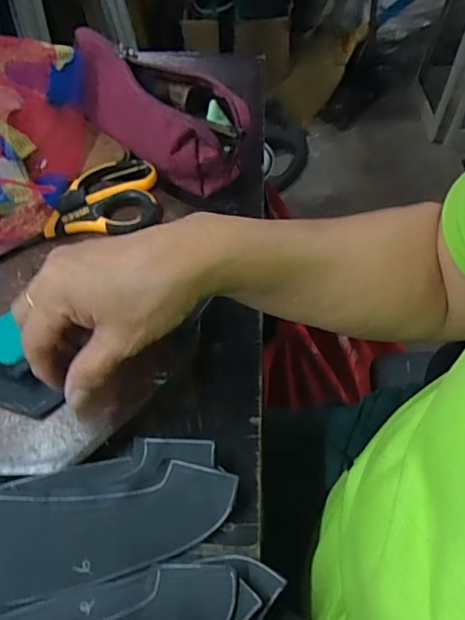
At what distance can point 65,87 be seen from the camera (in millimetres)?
495

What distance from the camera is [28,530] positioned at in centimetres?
29.0

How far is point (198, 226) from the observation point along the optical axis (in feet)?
0.95

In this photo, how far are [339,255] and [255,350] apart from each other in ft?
0.34

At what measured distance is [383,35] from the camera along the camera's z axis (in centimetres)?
166.3

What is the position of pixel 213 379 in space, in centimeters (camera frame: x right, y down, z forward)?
(-1.4, 5.3, 37.0)

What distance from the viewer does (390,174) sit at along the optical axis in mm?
1598

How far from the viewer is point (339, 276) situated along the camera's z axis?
1.041ft

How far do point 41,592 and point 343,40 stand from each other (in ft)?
5.99

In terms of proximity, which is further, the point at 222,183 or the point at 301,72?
the point at 301,72

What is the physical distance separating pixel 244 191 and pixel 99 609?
0.37m

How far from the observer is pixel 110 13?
1821 mm

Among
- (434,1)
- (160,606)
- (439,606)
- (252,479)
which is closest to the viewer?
(439,606)

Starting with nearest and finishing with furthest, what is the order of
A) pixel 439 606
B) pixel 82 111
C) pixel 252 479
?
1. pixel 439 606
2. pixel 252 479
3. pixel 82 111

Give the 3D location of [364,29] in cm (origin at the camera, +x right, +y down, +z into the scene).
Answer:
(41.2, -85.2, 171.0)

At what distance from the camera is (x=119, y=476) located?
30.6cm

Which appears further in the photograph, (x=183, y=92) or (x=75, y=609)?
(x=183, y=92)

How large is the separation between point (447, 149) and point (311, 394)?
3.599 feet

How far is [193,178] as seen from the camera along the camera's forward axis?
1.550 feet

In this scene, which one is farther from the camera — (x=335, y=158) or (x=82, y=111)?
(x=335, y=158)

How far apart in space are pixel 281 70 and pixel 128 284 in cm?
162.5

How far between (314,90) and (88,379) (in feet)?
5.40

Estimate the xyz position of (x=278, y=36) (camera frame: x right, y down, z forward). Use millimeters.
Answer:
(138, -803, 1653)
